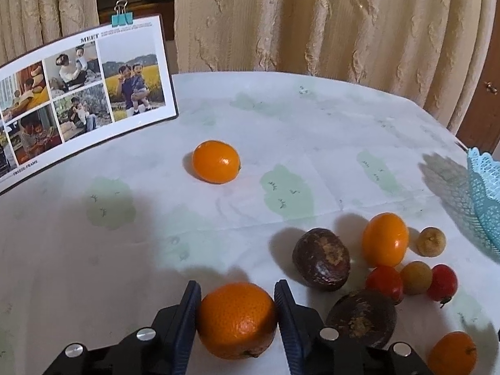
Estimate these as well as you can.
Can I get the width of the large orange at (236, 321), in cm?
I'd say 3.4 centimeters.

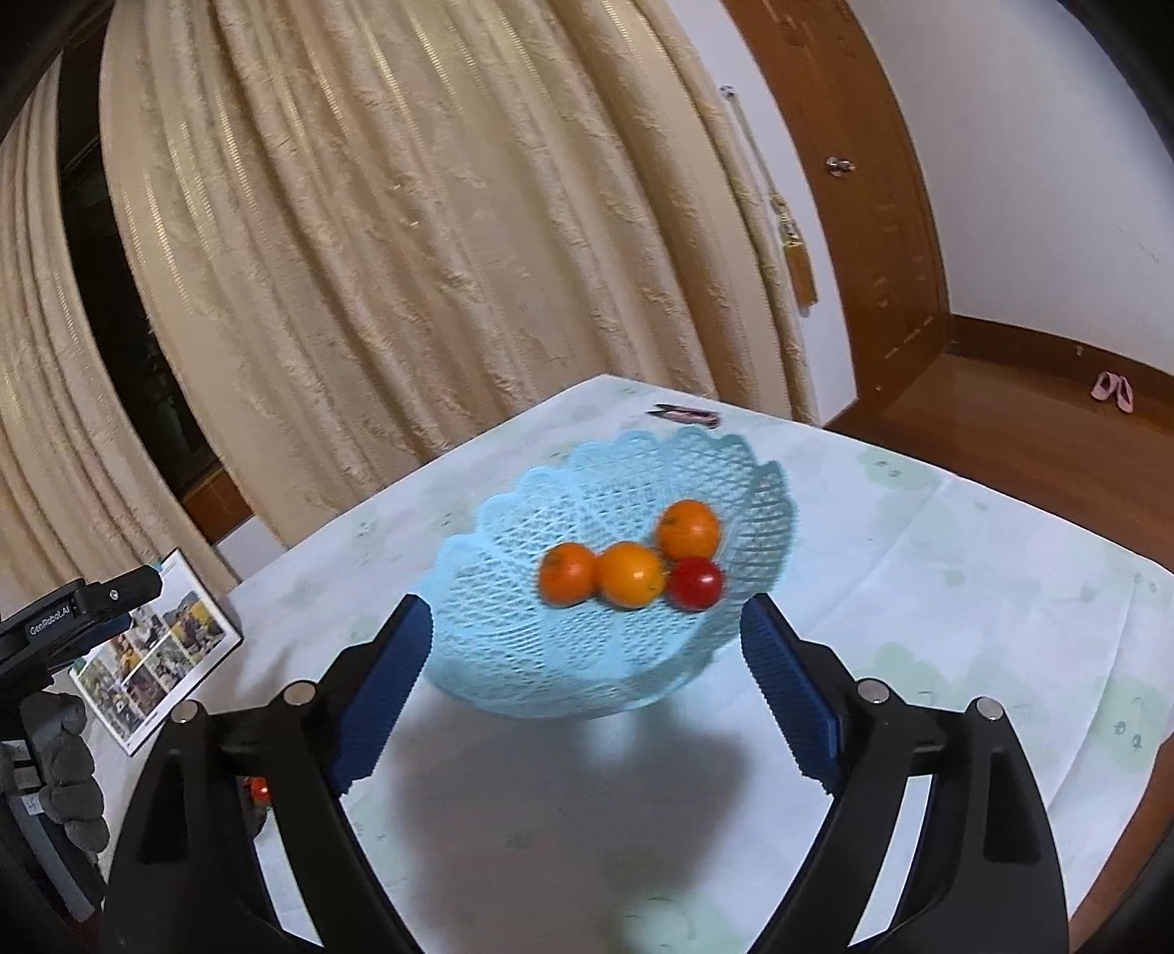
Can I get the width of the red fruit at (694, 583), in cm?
I'd say 2.9 centimeters.

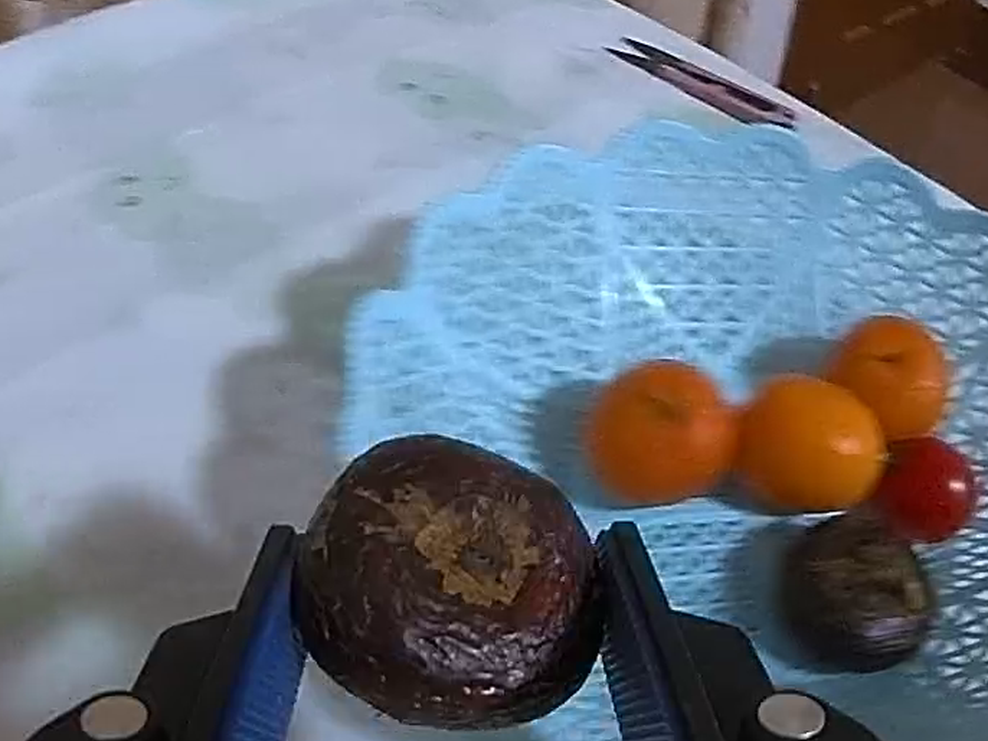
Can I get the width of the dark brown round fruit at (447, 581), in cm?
I'd say 3.7 centimeters.

